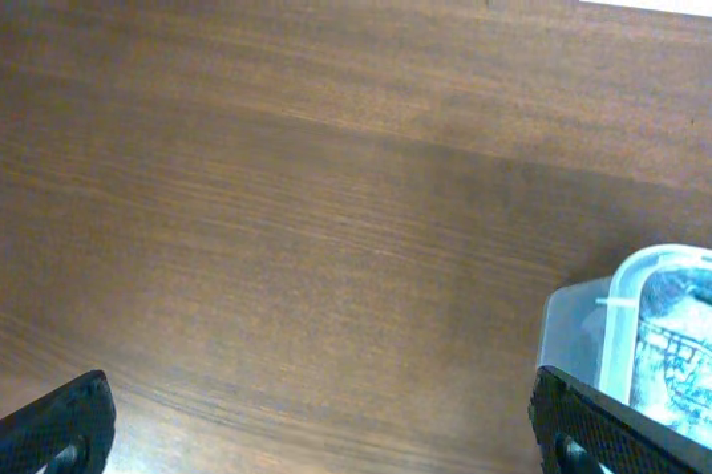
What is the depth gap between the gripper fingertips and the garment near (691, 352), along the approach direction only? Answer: around 4 inches
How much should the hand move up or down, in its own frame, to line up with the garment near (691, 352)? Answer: 3 inches down
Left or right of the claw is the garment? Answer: right
